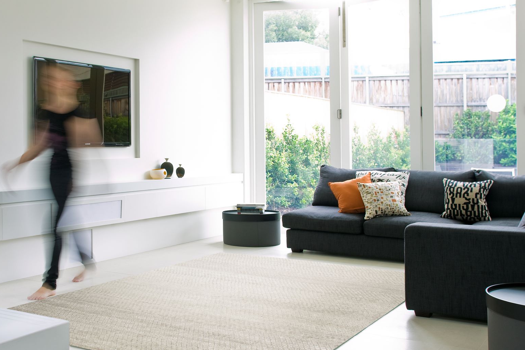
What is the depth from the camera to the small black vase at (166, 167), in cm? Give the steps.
Opposite edges: (164, 158), (172, 173)
Real size across the line of sight ~ 18.4 cm
Apparent size = sqrt((172 - 164)**2 + (173 - 158)**2) = 17 px
Focal length ~ 580 px
Depth = focal length * real size / apparent size = 580 * 18.4 / 17 = 627.8 cm
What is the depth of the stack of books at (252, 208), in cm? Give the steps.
Opposite edges: (236, 208), (264, 208)
Real size across the line of sight ~ 31.4 cm
Apparent size = 264 - 236 = 28 px
Depth = focal length * real size / apparent size = 580 * 31.4 / 28 = 650.4 cm
